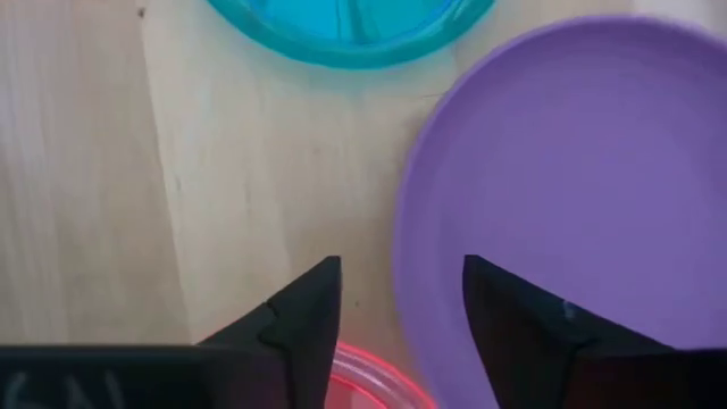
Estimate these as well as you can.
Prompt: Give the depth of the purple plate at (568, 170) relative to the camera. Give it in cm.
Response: About 16.3 centimetres from the camera.

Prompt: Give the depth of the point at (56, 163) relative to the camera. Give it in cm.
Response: About 15.5 centimetres from the camera.

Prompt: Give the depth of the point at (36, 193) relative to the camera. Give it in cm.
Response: About 15.3 centimetres from the camera.

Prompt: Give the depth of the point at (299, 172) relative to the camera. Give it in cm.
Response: About 16.0 centimetres from the camera.

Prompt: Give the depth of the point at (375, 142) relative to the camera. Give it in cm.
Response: About 16.3 centimetres from the camera.

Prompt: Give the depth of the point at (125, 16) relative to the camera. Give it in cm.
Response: About 16.3 centimetres from the camera.

